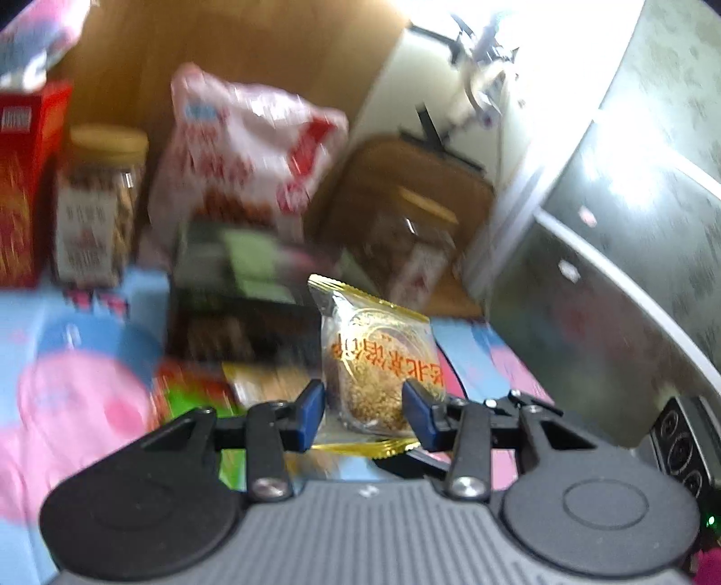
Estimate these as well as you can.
(1) I want to know how far the point at x=116, y=278 is from the camera. Measure in inches. Roughly is fine.
Solution: 11 inches.
(2) Guess how far the point at x=446, y=87 is from the lens. Measure in inches. Roughly is fine.
Solution: 18 inches.
(3) Is the point at x=154, y=233 nearer to the camera than the point at x=517, y=244, or the other way round?
Solution: The point at x=154, y=233.
(4) What depth does the camera see the point at x=185, y=136 at (inches)? Roughly is fine.
Solution: 11 inches.
(5) Tell me the distance from the viewpoint to the point at x=225, y=385. Measure in inches. Roughly is fine.
Solution: 10 inches.
